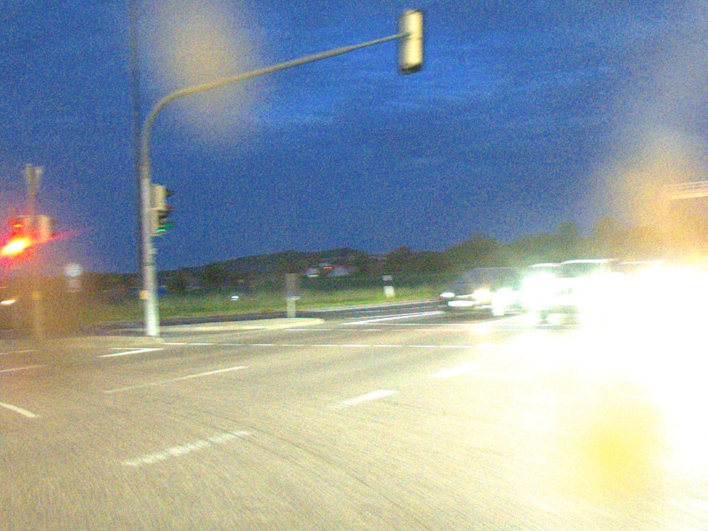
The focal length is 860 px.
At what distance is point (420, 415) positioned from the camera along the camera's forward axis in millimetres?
9048

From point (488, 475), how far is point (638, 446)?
1573 mm

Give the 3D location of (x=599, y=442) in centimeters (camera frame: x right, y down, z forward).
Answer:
(214, 146, 741)

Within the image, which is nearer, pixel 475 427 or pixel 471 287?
pixel 475 427

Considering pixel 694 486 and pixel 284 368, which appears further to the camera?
pixel 284 368

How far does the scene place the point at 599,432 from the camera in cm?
789

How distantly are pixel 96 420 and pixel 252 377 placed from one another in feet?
12.2

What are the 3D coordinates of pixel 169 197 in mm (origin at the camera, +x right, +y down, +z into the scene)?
(-4380, -1540, 20714)

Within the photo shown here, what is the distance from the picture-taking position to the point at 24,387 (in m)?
12.7

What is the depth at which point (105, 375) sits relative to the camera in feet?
44.6

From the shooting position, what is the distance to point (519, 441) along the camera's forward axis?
761 cm

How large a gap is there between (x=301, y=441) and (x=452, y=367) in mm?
5823

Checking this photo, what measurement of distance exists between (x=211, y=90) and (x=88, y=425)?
39.4 ft

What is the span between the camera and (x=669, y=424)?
8.12 meters

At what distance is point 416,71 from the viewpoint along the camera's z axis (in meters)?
18.6

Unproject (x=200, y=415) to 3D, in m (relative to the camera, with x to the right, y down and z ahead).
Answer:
(-1.71, 1.60, 9.70)

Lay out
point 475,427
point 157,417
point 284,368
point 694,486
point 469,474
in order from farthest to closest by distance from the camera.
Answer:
point 284,368, point 157,417, point 475,427, point 469,474, point 694,486

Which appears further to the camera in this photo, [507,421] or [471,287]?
[471,287]

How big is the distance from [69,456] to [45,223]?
563 inches

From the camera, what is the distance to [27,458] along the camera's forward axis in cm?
768

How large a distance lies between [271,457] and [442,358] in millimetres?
7729

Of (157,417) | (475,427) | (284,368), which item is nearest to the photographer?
(475,427)

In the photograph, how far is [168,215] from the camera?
67.1ft
